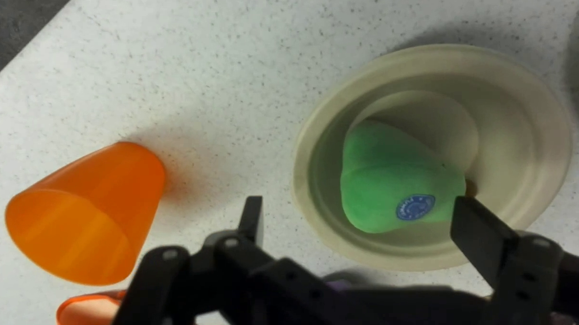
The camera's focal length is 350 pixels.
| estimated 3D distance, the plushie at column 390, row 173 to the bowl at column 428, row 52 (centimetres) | 7 |
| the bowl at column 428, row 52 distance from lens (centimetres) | 18 |
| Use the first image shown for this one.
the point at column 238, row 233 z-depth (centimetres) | 12 |
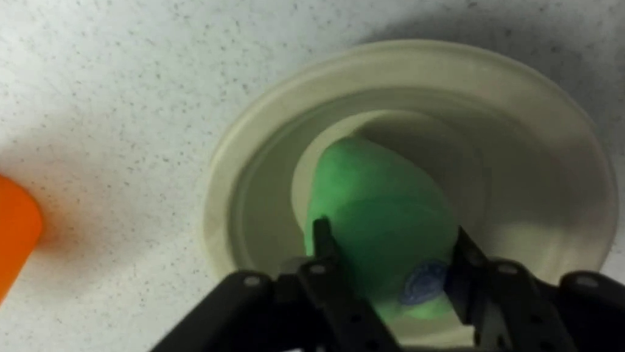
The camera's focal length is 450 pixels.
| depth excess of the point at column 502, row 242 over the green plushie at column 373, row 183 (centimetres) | 5 |
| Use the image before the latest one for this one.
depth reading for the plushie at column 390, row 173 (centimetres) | 18 |
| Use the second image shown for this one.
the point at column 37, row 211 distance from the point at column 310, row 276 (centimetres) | 18 |
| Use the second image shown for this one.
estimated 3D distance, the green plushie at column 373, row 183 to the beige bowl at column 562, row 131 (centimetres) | 6 |
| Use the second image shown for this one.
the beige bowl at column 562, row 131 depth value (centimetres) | 15 |
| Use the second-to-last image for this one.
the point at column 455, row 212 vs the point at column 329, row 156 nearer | point at column 455, row 212 |
